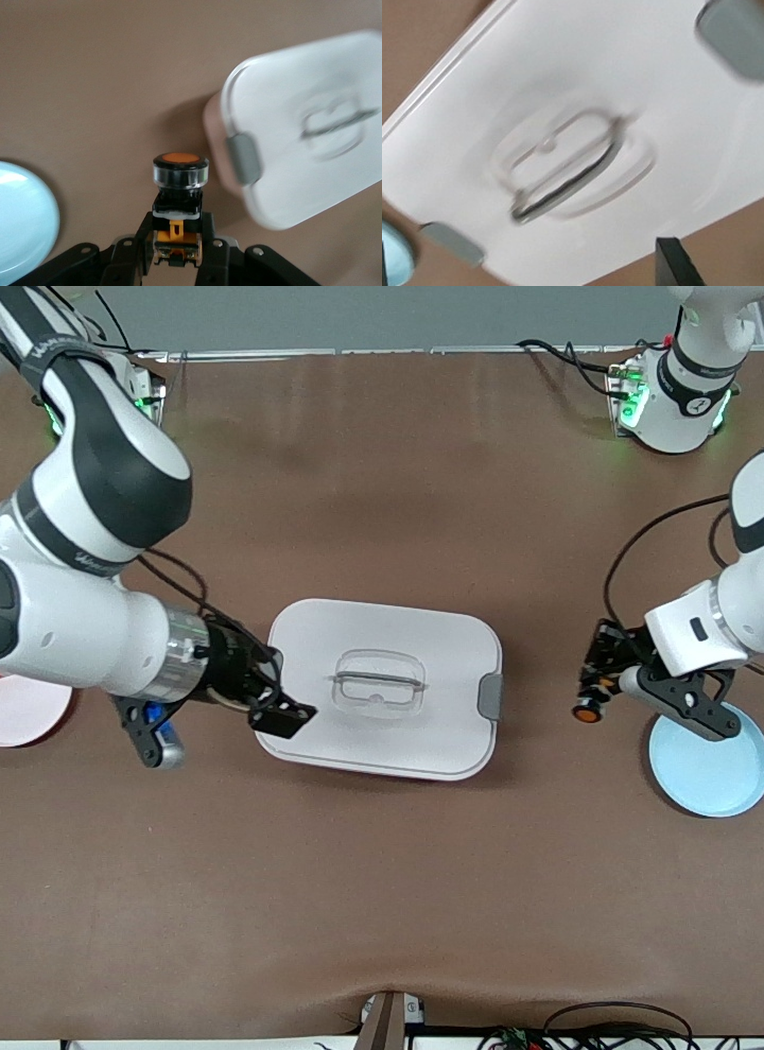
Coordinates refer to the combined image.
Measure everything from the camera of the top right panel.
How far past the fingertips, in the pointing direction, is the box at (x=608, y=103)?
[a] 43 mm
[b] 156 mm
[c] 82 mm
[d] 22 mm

b

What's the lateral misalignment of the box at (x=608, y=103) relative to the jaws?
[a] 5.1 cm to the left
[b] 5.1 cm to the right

b

